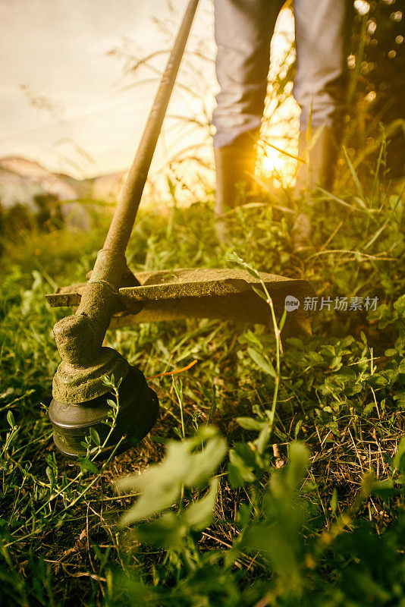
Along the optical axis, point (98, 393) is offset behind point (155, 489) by 129 millimetres.
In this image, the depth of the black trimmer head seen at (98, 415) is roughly 396 millimetres.
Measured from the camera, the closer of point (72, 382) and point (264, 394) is point (72, 382).
